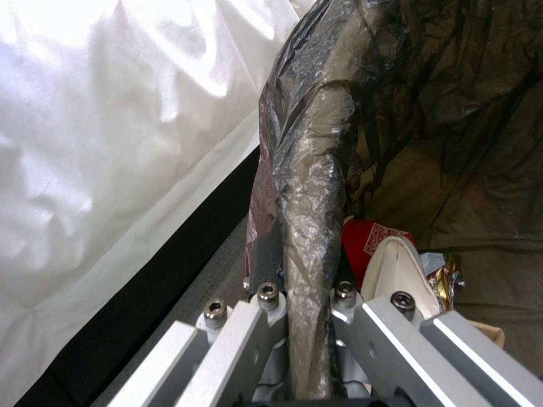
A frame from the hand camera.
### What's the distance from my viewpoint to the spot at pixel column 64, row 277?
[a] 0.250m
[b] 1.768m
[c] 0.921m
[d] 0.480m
a

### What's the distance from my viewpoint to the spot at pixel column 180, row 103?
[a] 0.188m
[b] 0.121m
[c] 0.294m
c

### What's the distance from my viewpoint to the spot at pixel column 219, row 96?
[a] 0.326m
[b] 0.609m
a

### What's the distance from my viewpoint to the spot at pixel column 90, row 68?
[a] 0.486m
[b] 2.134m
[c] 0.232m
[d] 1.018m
c

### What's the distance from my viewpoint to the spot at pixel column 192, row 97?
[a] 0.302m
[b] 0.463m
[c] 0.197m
a

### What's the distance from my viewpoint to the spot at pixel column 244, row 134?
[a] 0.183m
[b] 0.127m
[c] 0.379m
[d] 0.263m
c

